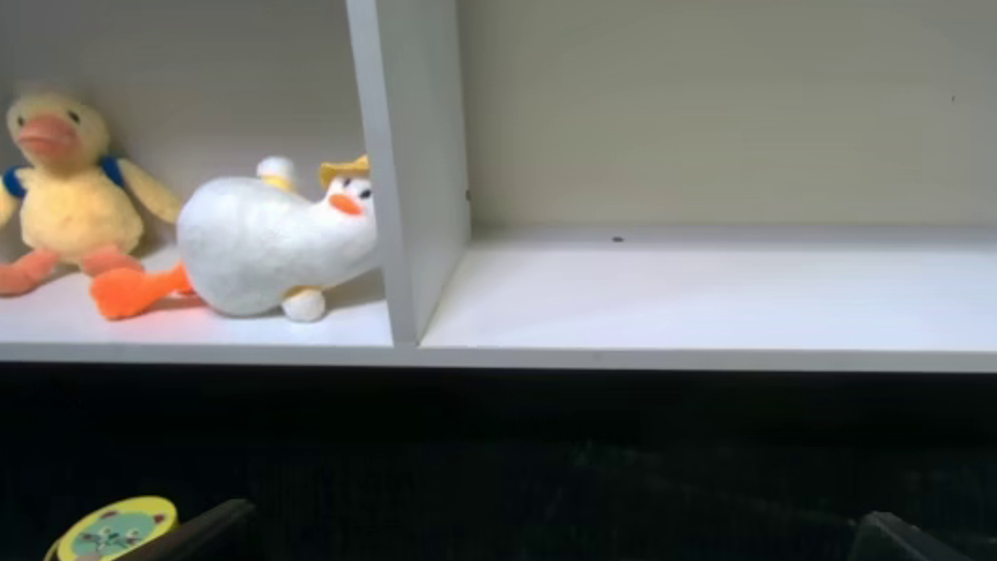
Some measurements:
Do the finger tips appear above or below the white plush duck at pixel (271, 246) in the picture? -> Below.
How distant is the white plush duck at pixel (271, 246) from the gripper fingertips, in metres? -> About 0.29 metres.
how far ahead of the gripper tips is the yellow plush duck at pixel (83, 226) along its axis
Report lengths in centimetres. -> About 30 centimetres.
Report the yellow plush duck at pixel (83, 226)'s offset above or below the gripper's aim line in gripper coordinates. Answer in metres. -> 0.05 metres down.
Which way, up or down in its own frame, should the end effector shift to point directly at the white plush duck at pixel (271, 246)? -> Down.
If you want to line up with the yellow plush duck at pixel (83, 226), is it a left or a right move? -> Left.
